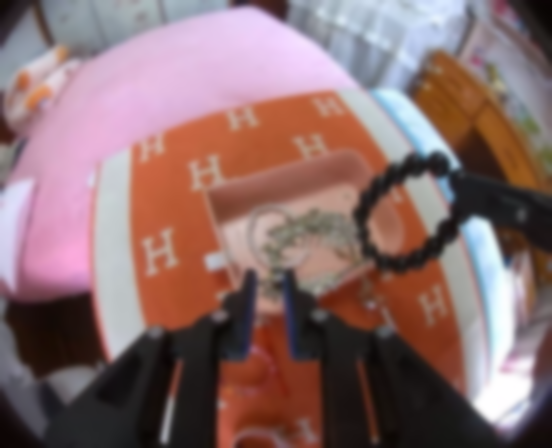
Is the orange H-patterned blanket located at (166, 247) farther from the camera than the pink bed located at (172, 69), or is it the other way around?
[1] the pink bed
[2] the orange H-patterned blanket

1

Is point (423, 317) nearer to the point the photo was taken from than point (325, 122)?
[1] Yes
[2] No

1

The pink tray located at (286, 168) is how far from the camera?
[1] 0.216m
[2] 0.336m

1

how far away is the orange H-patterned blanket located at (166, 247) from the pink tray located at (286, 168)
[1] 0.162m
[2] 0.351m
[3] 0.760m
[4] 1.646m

1

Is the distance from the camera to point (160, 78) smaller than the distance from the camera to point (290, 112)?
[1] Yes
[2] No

2

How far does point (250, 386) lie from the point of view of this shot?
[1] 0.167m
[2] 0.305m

1

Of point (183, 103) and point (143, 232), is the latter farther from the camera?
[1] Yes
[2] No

2

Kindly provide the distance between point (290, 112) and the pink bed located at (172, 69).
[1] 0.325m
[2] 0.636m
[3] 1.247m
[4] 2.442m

2

